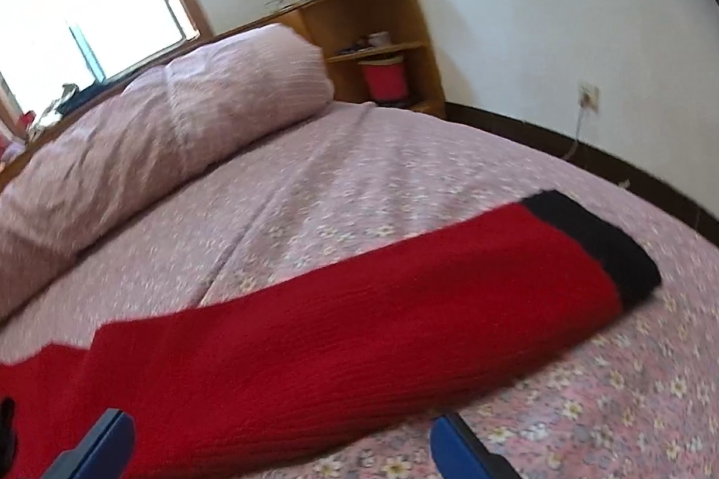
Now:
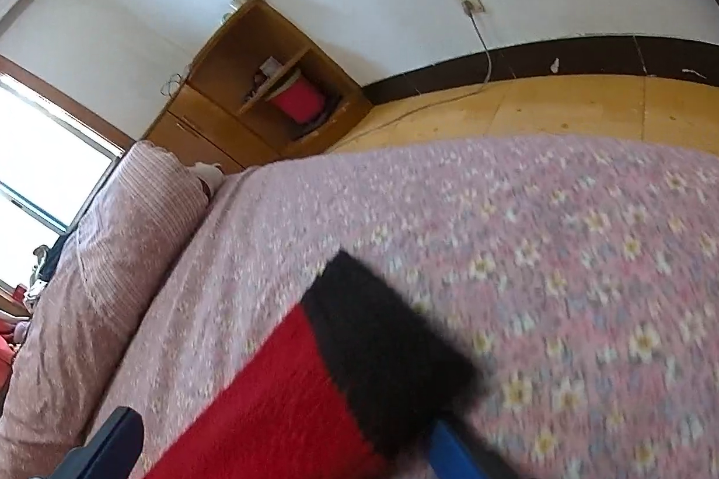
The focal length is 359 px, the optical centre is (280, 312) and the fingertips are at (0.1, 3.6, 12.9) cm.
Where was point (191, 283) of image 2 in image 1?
[332, 151]
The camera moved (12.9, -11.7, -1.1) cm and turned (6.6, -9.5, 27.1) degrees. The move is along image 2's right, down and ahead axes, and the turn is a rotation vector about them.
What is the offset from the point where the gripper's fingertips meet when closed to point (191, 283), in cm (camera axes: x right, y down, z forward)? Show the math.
Match in image 1: (332, 151)
Lens distortion: small
Corrected for the turn = (332, 151) rotated by (-6.6, 9.5, -27.1) degrees = (320, 175)
Parallax in x = 320 - 191 = 129 px
Pixels from centre = 320 - 280 = 40 px
Depth = (focal length * move right - pixels from centre * move ahead) / parallax = (359 * 12.9 - 40 * (-1.1)) / 129 = (4631.1 - (-44)) / 129 = 4675.1 / 129 = 36.2 cm
Right of the camera = (x - centre x) * depth / focal length = (191 - 280) * 36.2 / 359 = -9.0 cm
Down from the camera = (y - centre y) * depth / focal length = (283 - 312) * 36.2 / 359 = -2.9 cm
Offset = (right, down, depth) - fingertips = (-9.0, -2.9, 36.2) - (0.1, 3.6, 12.9) = (-9.1, -6.5, 23.3) cm
If I closed now, would that point be between the fingertips? no
